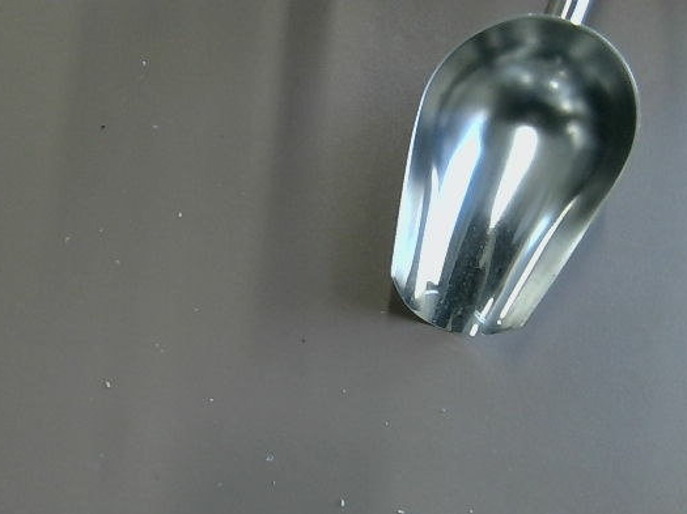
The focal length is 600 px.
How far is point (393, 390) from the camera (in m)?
0.303
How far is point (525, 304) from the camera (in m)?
0.281
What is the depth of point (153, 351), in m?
0.320
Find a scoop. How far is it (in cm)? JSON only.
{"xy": [525, 124], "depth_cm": 29.3}
